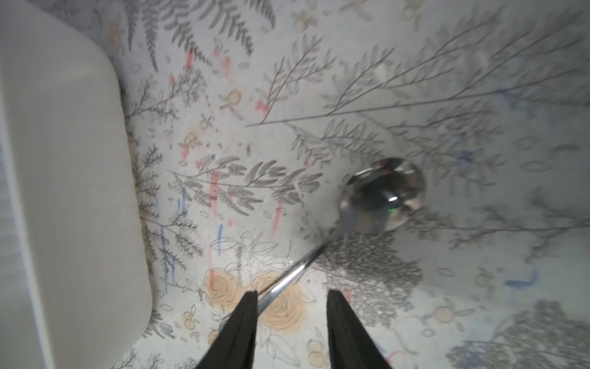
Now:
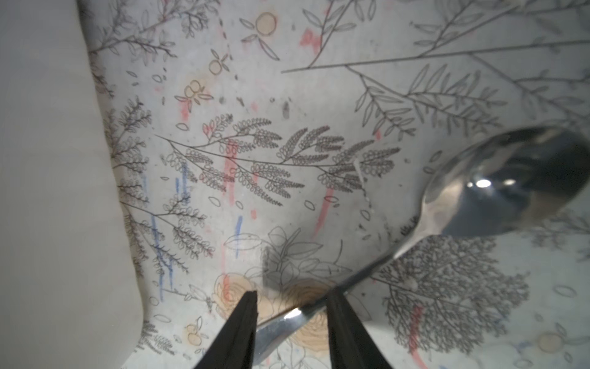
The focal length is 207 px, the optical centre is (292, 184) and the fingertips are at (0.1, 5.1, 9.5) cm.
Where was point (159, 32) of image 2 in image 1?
[169, 104]
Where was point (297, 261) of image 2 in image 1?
[261, 256]
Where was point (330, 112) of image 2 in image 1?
[276, 151]
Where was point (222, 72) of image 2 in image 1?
[207, 127]
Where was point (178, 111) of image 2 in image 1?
[180, 153]
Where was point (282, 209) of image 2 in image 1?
[249, 218]
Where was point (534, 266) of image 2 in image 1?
[422, 254]
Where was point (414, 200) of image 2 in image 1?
[335, 208]
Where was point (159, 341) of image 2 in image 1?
[164, 327]
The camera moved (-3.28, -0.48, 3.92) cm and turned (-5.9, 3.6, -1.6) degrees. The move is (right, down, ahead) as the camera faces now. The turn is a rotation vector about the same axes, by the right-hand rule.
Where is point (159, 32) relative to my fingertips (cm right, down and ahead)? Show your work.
Same point in image 1: (169, 104)
Lens distortion: small
Without the rotation = (169, 104) rotated by (5.9, -3.6, 1.6) degrees = (147, 70)
Parallax in y = 70 − 32 = 38 px
Pixels from centre = 70 − 184 = -114 px
Depth = (focal length × move down − pixels from centre × move ahead) ÷ parallax = (207 × (-0.48) − (-114) × 3.92) ÷ 38 = (-99.36 − (-446.88)) ÷ 38 = 347.52 ÷ 38 = 9.1 cm
Right of the camera ≈ -5.9 cm
Down from the camera ≈ -6.3 cm
Offset = (right, down, depth) − fingertips = (-5.9, -6.3, 9.1) − (0.1, 5.1, 9.5) = (-6.0, -11.4, -0.4) cm
Between the fingers? no
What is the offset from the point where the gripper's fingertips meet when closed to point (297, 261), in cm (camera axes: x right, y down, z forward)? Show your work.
Same point in image 1: (261, 256)
Lens distortion: small
Without the rotation = (261, 256) rotated by (5.9, -3.6, 1.6) degrees = (247, 232)
Parallax in x = 247 − 297 = -50 px
Pixels from centre = 247 − 292 = -45 px
Depth = (focal length × move right − pixels from centre × move ahead) ÷ parallax = (207 × (-3.28) − (-45) × 3.92) ÷ (-50) = (-678.96 − (-176.4)) ÷ (-50) = -502.56 ÷ (-50) = 10.1 cm
Right of the camera ≈ 0.3 cm
Down from the camera ≈ 3.5 cm
Offset = (right, down, depth) − fingertips = (0.3, 3.5, 10.1) − (0.1, 5.1, 9.5) = (0.2, -1.6, 0.6) cm
Between the fingers? maybe
